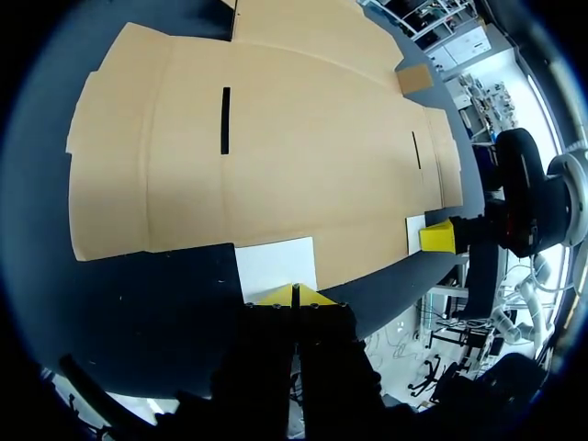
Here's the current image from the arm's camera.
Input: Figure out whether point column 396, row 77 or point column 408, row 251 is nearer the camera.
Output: Point column 408, row 251
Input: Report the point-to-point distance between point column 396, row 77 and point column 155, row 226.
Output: ~31 centimeters
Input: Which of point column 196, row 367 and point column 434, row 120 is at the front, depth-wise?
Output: Point column 196, row 367
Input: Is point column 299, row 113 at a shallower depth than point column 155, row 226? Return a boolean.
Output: False
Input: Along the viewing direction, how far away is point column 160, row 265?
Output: ~8 centimeters
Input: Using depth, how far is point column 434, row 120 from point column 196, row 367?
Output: ~36 centimeters
